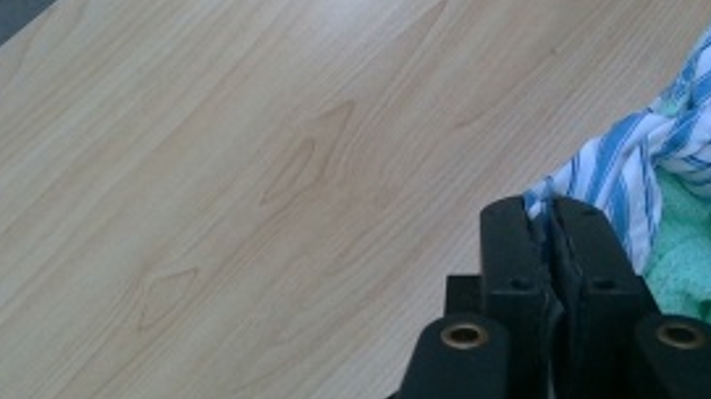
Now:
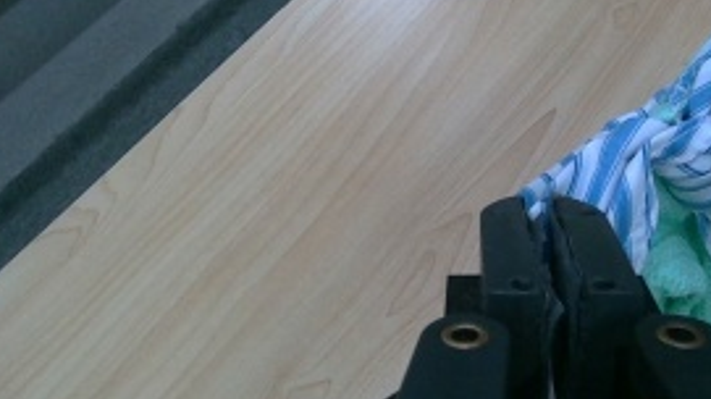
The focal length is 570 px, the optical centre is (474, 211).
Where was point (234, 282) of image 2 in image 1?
[101, 177]
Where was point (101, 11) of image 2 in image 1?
out of view
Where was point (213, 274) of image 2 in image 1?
[79, 170]
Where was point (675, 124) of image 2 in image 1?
moved
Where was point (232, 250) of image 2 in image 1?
[101, 146]
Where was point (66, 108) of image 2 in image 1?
out of view
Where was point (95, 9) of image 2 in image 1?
out of view
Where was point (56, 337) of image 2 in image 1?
out of view
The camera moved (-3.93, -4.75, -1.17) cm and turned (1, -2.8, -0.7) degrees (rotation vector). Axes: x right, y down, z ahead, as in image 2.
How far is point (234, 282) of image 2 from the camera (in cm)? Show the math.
Match in image 1: (101, 177)
Lens distortion: small
With the camera's turn undone = (101, 177) rotated by (-1, 2.8, 0.7) degrees = (140, 184)
Parallax in y = 184 - 282 = -98 px
Pixels from centre = 184 - 211 = -27 px
Depth = (focal length · move down - pixels from centre · move ahead) / parallax = (570 · (-4.75) - (-27) · (-1.17)) / (-98) = (-2707.5 - 31.59) / (-98) = -2739.09 / (-98) = 27.9 cm
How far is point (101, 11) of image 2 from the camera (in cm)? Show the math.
Match in image 1: out of view, so can't triangulate
Depth by eye ≈ 118.4 cm
